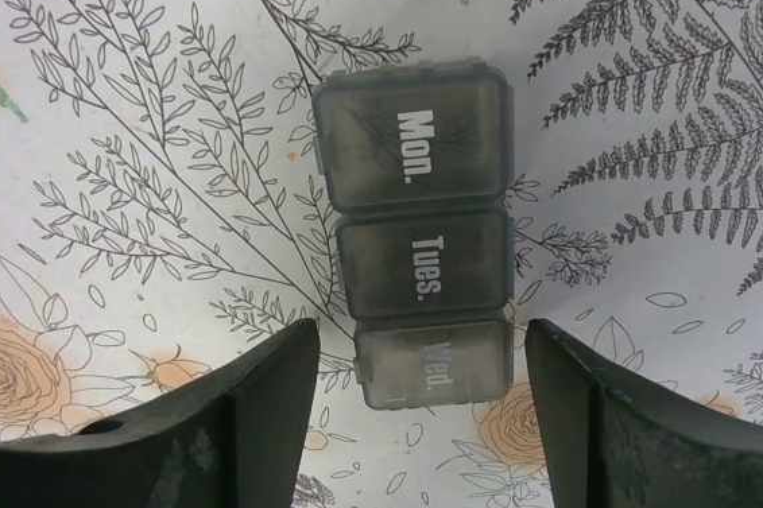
| gap fingertips the grey weekly pill organizer at <414, 139> (cm) | 6.2 |
